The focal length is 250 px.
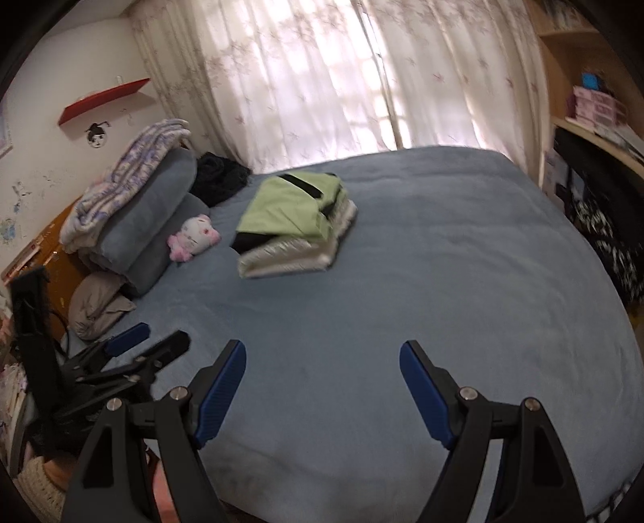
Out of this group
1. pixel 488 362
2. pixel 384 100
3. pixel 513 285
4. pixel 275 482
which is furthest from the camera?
pixel 384 100

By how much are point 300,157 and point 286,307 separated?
1131 mm

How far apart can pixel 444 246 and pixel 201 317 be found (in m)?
0.657

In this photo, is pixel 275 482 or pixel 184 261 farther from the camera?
pixel 184 261

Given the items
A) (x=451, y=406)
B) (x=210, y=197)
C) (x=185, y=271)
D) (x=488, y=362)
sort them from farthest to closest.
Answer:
(x=210, y=197) → (x=185, y=271) → (x=488, y=362) → (x=451, y=406)

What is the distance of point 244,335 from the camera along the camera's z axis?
521 mm

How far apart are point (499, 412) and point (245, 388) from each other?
1.450 feet

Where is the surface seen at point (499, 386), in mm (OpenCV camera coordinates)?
(275, 171, 281)

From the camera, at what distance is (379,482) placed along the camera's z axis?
240 millimetres

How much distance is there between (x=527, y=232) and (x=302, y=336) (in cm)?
64.2

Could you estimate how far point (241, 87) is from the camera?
1.069 metres

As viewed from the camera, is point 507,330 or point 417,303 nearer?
point 507,330

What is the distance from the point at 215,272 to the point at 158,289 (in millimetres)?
289

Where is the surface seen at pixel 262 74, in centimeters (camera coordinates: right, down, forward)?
(-34.7, -114.8, 101.5)

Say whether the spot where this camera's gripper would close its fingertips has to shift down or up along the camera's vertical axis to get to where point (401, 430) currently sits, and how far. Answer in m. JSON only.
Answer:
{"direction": "down", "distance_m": 0.187}

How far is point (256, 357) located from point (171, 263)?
2.354ft

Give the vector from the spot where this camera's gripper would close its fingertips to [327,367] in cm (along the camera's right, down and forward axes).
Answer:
(0.7, 12.2, 28.1)

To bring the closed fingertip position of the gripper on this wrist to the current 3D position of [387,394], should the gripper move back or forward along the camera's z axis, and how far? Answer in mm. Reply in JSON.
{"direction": "forward", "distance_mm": 214}

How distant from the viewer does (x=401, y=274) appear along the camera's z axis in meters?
0.526

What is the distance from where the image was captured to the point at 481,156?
0.860 metres

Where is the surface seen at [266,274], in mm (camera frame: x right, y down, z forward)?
(-154, -6, 658)

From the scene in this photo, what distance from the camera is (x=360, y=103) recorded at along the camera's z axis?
106.1cm

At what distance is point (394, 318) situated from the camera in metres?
0.448

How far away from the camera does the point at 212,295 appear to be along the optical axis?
26.19 inches

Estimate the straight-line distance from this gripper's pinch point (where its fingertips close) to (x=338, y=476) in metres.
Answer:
0.280

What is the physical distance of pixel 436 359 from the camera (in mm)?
360

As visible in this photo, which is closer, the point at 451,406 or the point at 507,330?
the point at 451,406
